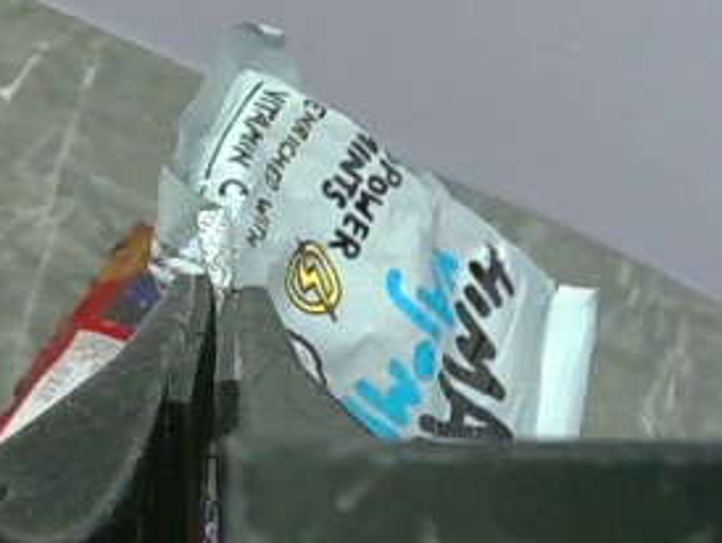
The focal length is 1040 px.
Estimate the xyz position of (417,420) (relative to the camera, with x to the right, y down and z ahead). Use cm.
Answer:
(1.0, 2.6, 18.8)

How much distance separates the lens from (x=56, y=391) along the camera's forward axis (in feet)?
1.52

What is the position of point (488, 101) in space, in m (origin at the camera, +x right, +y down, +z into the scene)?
(0.084, -0.114, 0.693)

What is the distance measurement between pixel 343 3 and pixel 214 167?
508 millimetres

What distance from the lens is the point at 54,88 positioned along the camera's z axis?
2.131 ft

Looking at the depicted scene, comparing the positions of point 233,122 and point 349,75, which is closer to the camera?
point 233,122

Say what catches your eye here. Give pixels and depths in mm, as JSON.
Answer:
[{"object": "pale blue-white packet", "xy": [399, 283], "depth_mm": 193}]

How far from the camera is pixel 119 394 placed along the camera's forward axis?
98mm

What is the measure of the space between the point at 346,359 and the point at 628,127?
0.55 meters

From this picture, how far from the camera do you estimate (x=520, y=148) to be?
717 millimetres

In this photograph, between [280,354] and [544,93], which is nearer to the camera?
[280,354]

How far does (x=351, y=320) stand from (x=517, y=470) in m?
0.15

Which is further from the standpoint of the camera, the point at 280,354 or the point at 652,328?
the point at 652,328

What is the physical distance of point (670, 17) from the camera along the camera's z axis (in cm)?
62.2

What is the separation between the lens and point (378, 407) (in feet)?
0.60

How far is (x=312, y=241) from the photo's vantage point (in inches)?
7.14

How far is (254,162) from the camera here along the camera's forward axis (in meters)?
0.18

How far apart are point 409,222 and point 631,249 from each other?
23.51 inches
